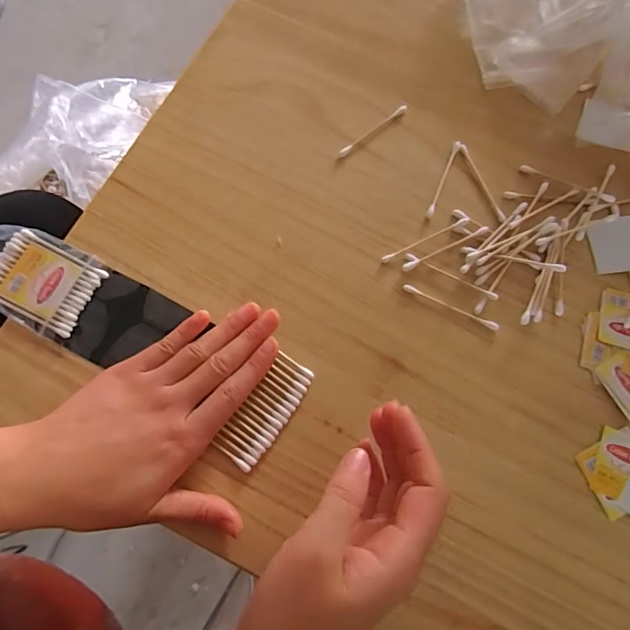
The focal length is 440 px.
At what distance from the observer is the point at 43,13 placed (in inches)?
38.60

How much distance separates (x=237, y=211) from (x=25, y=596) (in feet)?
1.079

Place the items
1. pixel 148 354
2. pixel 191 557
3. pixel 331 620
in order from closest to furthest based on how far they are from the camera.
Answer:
pixel 331 620
pixel 148 354
pixel 191 557

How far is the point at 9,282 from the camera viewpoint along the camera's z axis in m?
0.300

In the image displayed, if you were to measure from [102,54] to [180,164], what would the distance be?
889mm

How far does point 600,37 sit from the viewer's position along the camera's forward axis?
344mm

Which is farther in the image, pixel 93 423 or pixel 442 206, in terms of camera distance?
pixel 442 206

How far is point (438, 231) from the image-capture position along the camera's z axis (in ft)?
1.057

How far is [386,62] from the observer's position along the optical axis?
357 millimetres

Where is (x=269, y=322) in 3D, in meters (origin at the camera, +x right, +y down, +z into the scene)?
(-0.030, 0.005, 0.290)

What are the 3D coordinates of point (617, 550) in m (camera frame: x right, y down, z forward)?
(0.186, 0.145, 0.269)

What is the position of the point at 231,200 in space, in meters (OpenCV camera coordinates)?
(-0.062, -0.085, 0.324)

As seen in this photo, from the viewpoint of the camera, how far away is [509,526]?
0.273m

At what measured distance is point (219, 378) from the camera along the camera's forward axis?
276 millimetres

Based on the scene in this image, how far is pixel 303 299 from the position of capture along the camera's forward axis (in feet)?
1.008

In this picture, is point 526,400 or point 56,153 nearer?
point 526,400

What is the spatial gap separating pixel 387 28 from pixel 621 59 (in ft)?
0.592

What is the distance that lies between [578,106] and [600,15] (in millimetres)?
63

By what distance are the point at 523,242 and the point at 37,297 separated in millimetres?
342

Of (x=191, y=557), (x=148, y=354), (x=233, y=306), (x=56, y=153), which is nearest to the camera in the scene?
(x=148, y=354)

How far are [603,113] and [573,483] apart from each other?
0.911ft

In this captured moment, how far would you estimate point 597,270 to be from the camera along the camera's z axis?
31.8 cm
